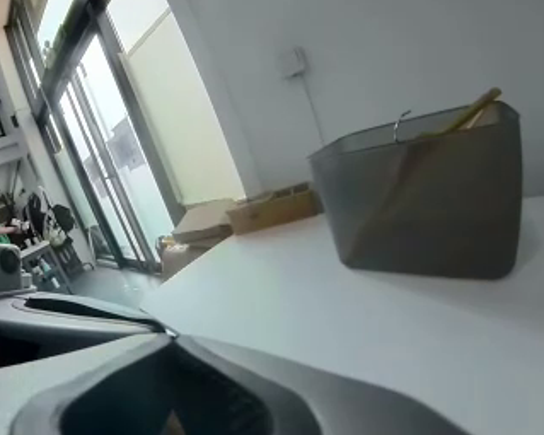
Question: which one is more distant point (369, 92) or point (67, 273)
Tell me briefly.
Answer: Looking at point (369, 92) and point (67, 273), the one further back is point (67, 273).

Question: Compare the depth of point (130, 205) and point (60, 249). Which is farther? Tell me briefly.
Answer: Of point (130, 205) and point (60, 249), the more distant from the viewpoint is point (60, 249).

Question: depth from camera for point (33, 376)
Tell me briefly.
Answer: Along the camera's viewing axis, point (33, 376) is 0.04 m out.

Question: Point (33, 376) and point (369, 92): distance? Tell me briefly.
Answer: Between point (33, 376) and point (369, 92), the distance is 0.95 m.

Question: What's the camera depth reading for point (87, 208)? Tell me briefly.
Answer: The z-distance from the camera to point (87, 208) is 3.03 m.

